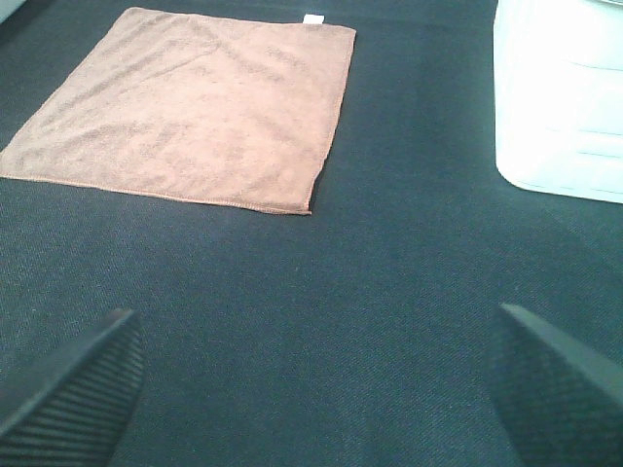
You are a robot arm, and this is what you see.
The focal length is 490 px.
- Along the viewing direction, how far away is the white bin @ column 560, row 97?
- 371 millimeters
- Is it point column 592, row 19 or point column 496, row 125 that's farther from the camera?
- Point column 496, row 125
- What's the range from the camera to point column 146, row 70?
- 591 millimeters
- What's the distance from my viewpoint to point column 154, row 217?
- 453 millimeters
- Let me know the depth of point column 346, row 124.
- 533 millimeters
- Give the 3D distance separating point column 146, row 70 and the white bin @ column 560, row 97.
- 453 millimeters
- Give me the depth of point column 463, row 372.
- 358 millimeters
